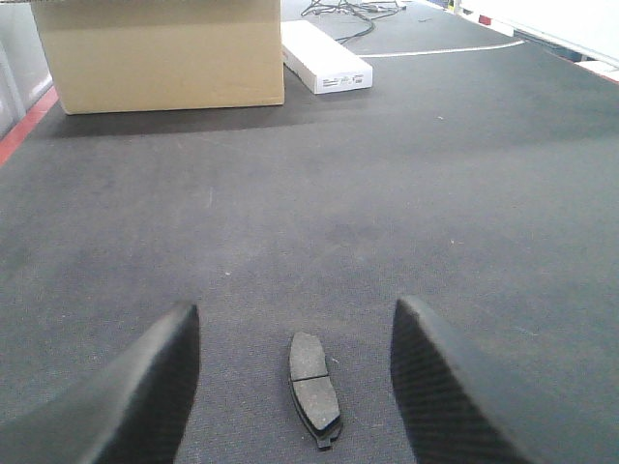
The direct distance between the surface at (203, 183) and the surface at (155, 172) works out to 4 inches.
The scene depth at the surface at (391, 310) is 19 inches.
When the surface at (519, 24) and the surface at (315, 132) are compared by distance to the camera, the closer is the surface at (315, 132).
From where the picture was taken, the surface at (203, 183) is about 29 inches away.
Of the surface at (537, 318) and the surface at (155, 172), the one with the larger depth is the surface at (155, 172).
Measured from the camera, the surface at (305, 322) is 19 inches away.
